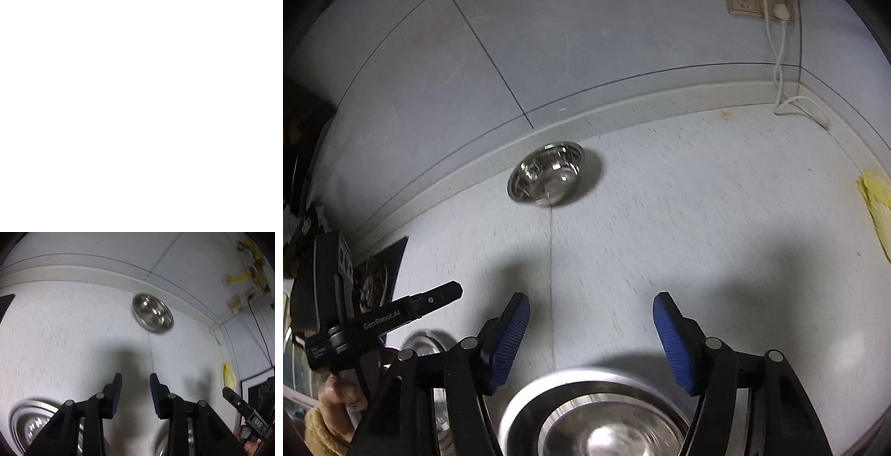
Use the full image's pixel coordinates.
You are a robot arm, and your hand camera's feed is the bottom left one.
which of the small steel bowl at (x=152, y=313) and the spot at (x=112, y=332) does the camera see from farther away The small steel bowl at (x=152, y=313)
which of the spot at (x=122, y=290) and the spot at (x=104, y=382) does the camera see from farther away The spot at (x=122, y=290)
which of the spot at (x=62, y=276) and the spot at (x=205, y=286) does the camera see from farther away The spot at (x=205, y=286)
which of the spot at (x=172, y=289) and the spot at (x=107, y=436) does the camera see from farther away The spot at (x=172, y=289)
Give an estimate of the distance between the spot at (x=107, y=436) and the small steel bowl at (x=152, y=313). Roughly is fine. 0.31 m
how far the spot at (x=104, y=382) from the spot at (x=112, y=332)
Roughly is fine. 0.11 m
